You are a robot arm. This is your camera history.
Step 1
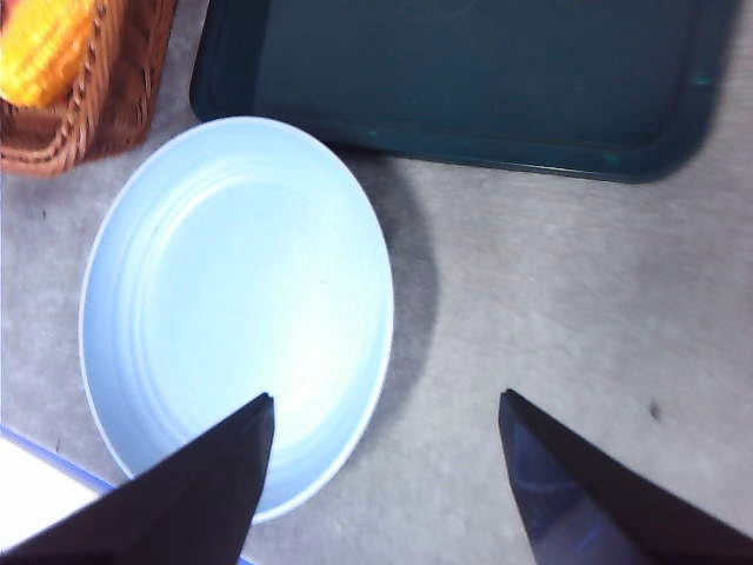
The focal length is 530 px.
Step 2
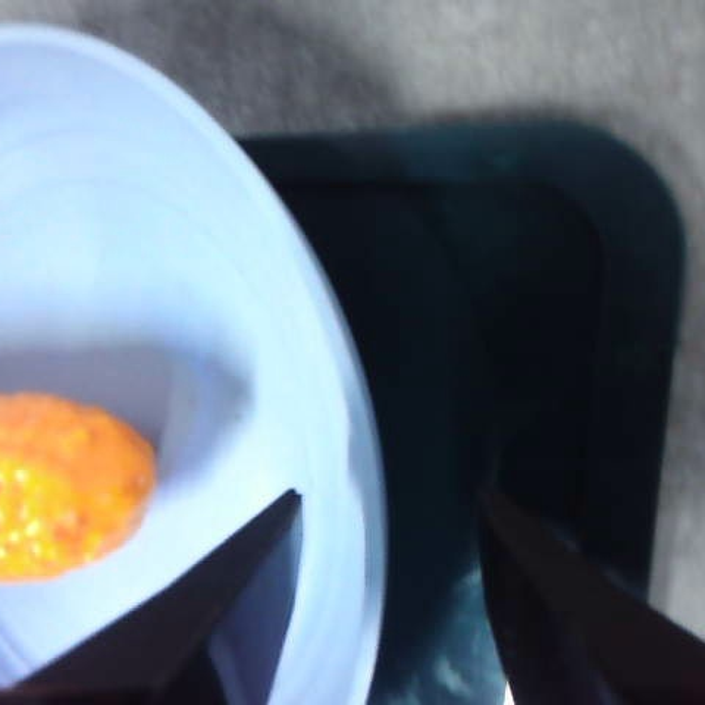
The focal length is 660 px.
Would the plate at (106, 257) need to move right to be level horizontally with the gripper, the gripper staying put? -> Yes
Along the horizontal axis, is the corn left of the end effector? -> Yes
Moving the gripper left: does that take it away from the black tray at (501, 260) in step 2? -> Yes
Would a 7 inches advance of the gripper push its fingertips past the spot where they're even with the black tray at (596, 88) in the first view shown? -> Yes
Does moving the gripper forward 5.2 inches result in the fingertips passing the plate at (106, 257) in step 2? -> Yes
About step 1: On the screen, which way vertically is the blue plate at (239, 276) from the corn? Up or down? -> Down
